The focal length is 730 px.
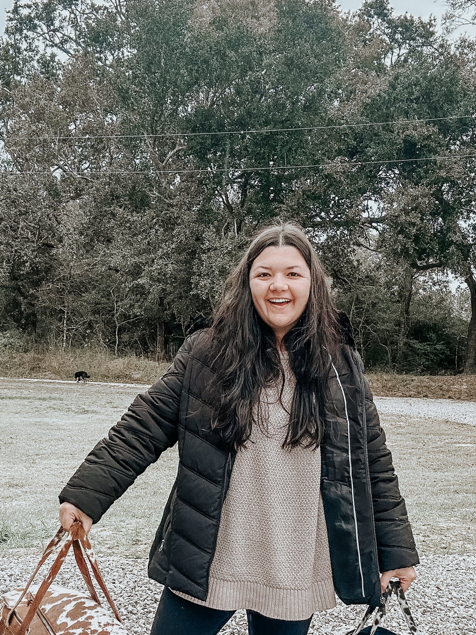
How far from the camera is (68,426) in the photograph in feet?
38.7

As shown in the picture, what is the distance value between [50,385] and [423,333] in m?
12.2

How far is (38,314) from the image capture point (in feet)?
81.8

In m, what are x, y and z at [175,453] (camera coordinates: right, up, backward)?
(-0.85, -1.83, -9.72)

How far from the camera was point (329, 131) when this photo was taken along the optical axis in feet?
72.4

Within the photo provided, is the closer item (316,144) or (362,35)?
(316,144)

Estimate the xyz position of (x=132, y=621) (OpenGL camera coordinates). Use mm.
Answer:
(-536, -1542, -3587)

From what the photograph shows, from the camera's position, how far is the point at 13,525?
5403 millimetres

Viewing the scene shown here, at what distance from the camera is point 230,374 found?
1.85 meters

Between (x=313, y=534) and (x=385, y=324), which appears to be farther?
(x=385, y=324)

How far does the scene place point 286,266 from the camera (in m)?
1.91

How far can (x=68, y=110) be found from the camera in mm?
26016

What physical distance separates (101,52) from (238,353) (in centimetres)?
2968

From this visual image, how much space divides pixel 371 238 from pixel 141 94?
27.2 feet

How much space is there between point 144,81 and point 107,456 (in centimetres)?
2270

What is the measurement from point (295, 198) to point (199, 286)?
3919 mm

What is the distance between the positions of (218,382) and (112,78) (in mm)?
24172

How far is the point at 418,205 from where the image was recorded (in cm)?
2055

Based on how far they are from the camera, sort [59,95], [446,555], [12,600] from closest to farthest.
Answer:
[12,600] → [446,555] → [59,95]

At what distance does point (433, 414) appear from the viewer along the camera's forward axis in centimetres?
1489

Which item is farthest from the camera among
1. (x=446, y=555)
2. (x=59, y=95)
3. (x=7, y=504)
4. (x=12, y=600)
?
(x=59, y=95)

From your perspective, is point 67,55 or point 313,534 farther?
point 67,55

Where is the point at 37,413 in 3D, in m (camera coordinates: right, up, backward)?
(-3.70, -1.79, -13.48)
